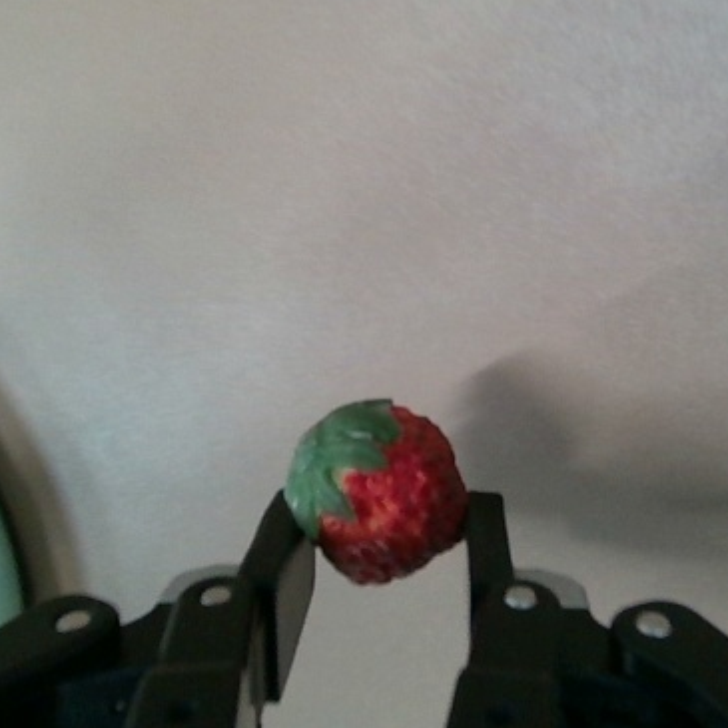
The real width of the small red strawberry is roughly 0.032 metres.
